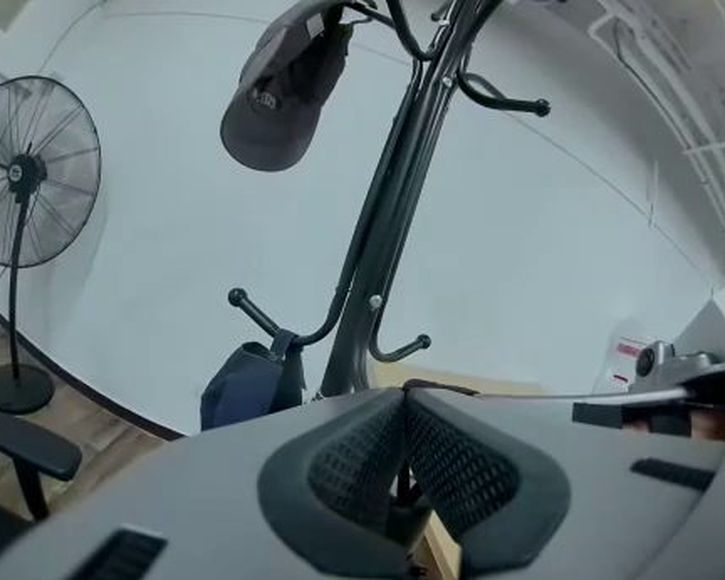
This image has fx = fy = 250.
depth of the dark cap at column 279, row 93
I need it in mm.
307 mm
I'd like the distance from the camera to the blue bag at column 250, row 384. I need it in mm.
262 mm
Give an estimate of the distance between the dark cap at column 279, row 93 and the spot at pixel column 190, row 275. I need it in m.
1.028 m
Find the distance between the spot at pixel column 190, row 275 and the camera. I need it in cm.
107.1 cm
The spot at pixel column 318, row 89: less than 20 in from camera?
yes
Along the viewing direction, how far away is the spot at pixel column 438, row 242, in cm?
117.1 cm
